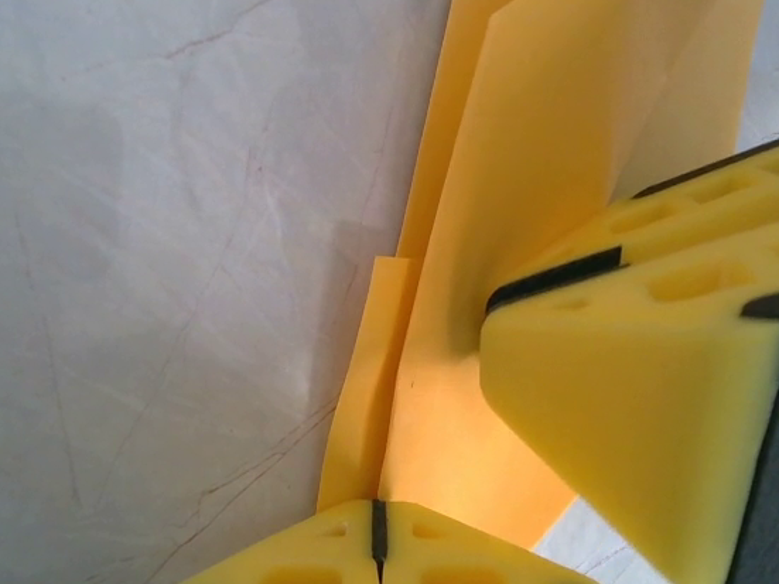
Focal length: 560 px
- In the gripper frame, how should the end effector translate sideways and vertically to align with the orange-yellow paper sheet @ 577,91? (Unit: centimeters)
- Move the gripper 3.4 centimeters to the right and 6.7 centimeters up.
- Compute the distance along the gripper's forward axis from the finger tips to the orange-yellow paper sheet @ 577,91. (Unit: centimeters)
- Close to 3.4 centimeters.
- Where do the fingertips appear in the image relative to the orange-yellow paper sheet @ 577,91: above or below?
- The fingertips appear below the orange-yellow paper sheet @ 577,91 in the image.
